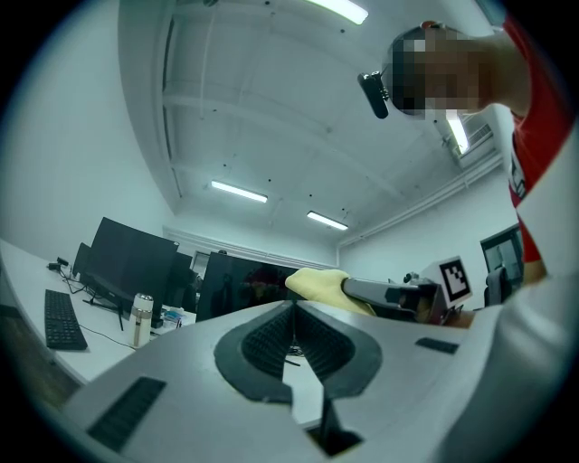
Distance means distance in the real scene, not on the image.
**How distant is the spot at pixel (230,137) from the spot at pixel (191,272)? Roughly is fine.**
Around 8 ft.

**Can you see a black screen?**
yes

